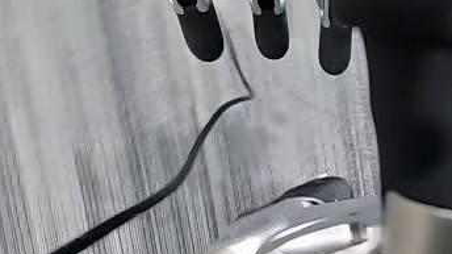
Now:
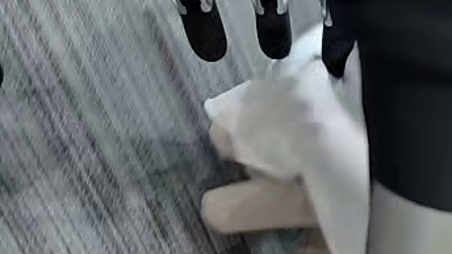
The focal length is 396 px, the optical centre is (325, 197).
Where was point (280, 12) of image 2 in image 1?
on the gripper
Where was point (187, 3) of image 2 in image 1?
on the gripper
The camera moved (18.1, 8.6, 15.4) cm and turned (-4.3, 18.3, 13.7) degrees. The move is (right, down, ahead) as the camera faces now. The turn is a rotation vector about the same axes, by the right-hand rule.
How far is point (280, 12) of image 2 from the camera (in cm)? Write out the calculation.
Same point in image 1: it moves with the camera, so can't triangulate
Estimated depth ~ 17.6 cm
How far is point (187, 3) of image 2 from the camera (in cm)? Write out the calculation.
Same point in image 1: it moves with the camera, so can't triangulate
Estimated depth ~ 15.2 cm
